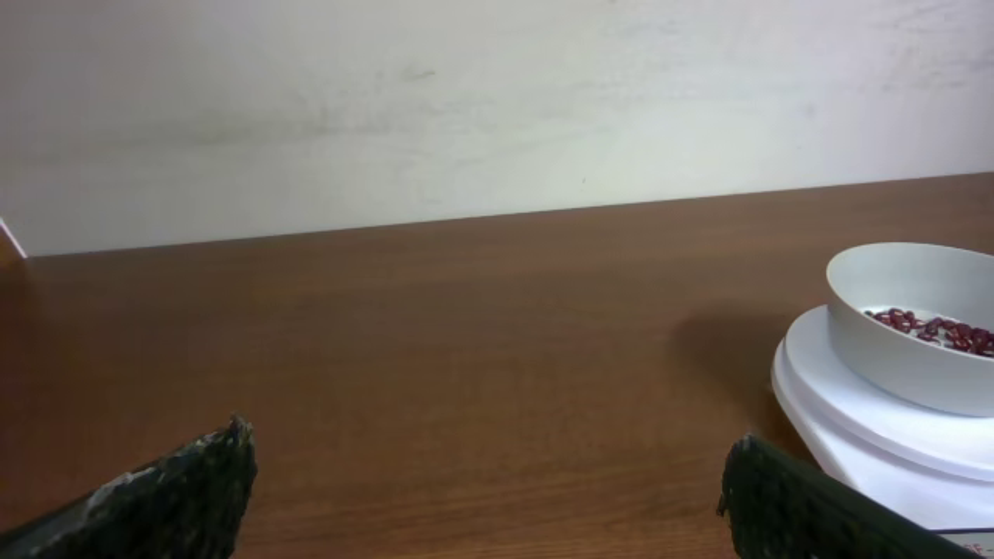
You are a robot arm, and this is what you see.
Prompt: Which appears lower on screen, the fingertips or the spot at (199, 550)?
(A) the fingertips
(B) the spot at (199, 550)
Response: (B) the spot at (199, 550)

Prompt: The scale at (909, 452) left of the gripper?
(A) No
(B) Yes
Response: (A) No

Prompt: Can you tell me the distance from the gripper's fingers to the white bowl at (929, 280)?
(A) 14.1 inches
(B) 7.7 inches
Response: (A) 14.1 inches

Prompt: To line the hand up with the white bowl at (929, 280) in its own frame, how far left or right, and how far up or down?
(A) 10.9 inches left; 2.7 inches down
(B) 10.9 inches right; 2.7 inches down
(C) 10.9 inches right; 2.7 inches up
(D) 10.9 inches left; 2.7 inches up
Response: (B) 10.9 inches right; 2.7 inches down

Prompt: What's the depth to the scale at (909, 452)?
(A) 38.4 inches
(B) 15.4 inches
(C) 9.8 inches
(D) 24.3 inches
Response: (C) 9.8 inches

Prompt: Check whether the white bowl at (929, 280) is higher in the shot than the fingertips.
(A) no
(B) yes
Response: (B) yes

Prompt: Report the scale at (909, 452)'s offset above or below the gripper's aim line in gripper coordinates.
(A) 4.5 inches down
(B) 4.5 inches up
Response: (A) 4.5 inches down

